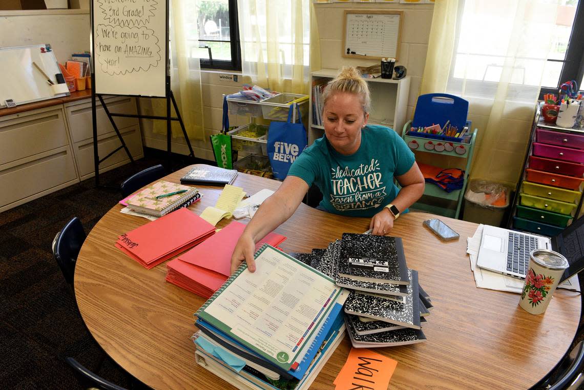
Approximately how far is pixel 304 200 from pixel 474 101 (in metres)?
1.51

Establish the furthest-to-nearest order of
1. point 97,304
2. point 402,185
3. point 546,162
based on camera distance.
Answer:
point 546,162, point 402,185, point 97,304

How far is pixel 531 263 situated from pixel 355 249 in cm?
49

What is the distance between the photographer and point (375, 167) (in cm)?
161

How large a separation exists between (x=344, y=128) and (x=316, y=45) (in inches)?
71.4

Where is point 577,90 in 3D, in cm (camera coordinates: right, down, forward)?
(186, -68, 247)

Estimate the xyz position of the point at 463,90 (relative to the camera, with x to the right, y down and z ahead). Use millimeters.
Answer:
(1213, -734, 2686)

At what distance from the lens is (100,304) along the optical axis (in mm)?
1176

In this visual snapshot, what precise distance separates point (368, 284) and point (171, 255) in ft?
2.47

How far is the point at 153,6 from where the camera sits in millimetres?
3045

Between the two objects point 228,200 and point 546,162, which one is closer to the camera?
point 228,200

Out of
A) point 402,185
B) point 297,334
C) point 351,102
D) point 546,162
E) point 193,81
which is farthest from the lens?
point 193,81

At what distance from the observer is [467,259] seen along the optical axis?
4.46ft

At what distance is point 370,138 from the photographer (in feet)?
5.27

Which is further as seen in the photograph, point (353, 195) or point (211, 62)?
point (211, 62)

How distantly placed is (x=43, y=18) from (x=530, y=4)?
403 centimetres

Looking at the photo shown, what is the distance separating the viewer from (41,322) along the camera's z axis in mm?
2121

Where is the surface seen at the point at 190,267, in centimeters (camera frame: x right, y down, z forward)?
(-33, 24, 125)

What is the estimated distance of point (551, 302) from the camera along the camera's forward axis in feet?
3.81

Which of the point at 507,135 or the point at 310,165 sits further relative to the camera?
the point at 507,135

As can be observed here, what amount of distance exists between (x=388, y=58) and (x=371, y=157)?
1466 millimetres

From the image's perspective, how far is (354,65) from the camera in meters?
3.00

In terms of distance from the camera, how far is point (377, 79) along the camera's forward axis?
268 cm
